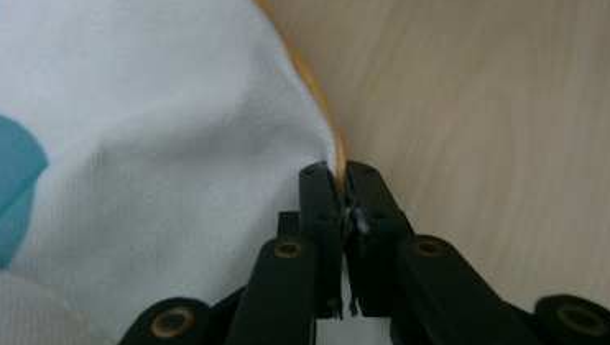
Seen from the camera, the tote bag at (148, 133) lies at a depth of 102 millimeters.
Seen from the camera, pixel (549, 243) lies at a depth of 117 millimeters.
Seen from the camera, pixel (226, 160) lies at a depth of 110 millimeters.
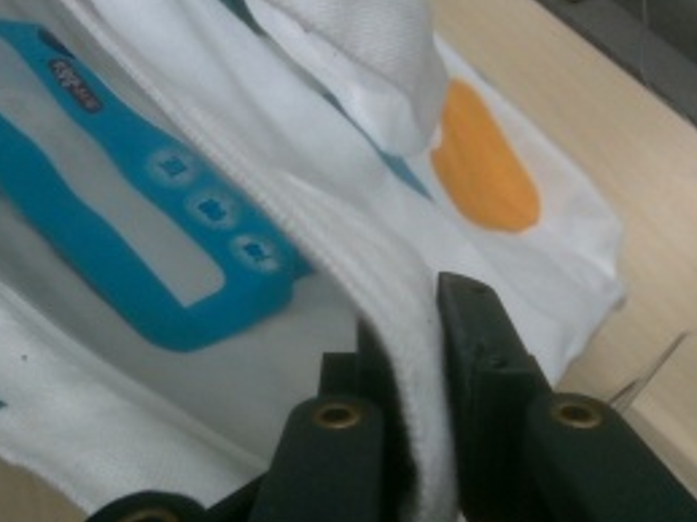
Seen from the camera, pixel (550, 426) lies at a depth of 66 millimeters.
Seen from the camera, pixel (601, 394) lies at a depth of 333 millimeters.
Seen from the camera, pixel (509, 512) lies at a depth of 75 millimeters.
